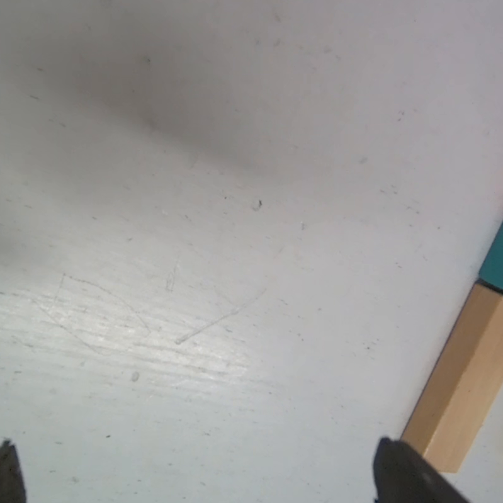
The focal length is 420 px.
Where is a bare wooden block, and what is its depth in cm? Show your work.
Pixel: (491, 328)
Edge pixels: (436, 364), (496, 393)
Span in pixels = √((496 - 436)² + (393 - 364)²) = 67 px
True span ≈ 3.2 cm
Depth = focal length · true span / span in pixels = 420 · 3.2 / 67 = 20.1 cm
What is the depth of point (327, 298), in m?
0.17
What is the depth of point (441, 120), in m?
0.17
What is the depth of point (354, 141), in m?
0.16
